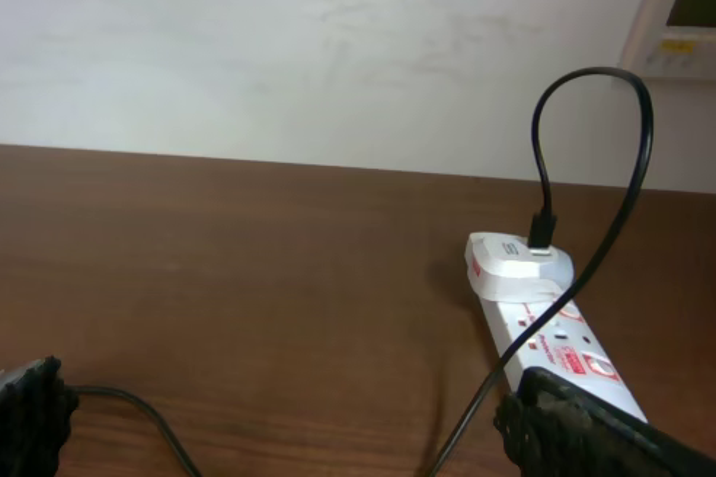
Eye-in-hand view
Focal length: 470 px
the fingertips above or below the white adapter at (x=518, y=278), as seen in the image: Below.
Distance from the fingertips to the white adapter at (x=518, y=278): 29.5 cm.
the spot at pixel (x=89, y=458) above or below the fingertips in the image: Below.
